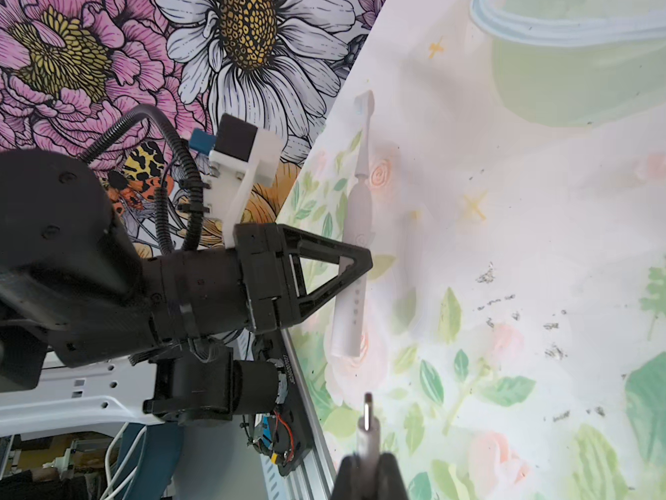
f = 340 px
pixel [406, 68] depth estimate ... 15.6 inches
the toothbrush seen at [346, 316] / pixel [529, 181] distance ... 6.9 inches
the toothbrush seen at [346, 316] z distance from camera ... 11.3 inches
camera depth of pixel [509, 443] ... 8.3 inches
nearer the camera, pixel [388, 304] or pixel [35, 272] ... Pixel [35, 272]
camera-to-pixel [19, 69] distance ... 17.8 inches
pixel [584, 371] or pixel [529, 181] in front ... Pixel [584, 371]
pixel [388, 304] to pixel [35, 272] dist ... 10.2 inches
